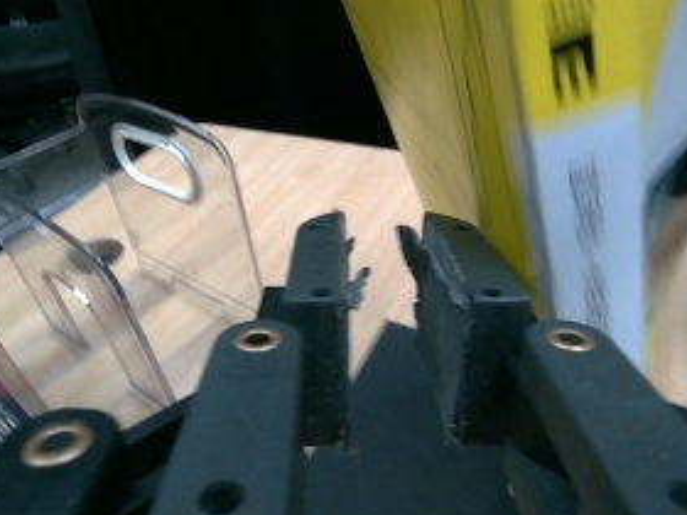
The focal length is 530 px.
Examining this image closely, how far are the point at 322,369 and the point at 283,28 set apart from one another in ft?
4.174

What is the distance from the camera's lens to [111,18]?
1.296 metres

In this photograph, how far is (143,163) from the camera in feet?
1.077

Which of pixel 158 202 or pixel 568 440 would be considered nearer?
pixel 568 440

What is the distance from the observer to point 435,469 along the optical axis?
23.6cm

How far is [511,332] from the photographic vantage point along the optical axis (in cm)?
8.3

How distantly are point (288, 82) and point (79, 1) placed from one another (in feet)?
1.689

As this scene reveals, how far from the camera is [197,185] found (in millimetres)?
301

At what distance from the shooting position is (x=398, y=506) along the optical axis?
0.735ft

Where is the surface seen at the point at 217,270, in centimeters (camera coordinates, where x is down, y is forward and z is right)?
(0.9, 34.8, -8.2)

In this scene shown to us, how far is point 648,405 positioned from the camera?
0.201 ft

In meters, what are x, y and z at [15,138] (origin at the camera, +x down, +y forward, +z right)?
(-0.457, 2.060, -1.259)

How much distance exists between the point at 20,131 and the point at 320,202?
2.004 meters

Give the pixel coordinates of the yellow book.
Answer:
(565, 126)

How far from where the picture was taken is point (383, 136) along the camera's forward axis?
1250 mm

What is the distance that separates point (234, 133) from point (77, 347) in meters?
0.329

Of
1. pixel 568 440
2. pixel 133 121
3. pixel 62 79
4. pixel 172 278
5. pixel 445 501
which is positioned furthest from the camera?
pixel 62 79

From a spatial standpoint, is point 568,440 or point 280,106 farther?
point 280,106
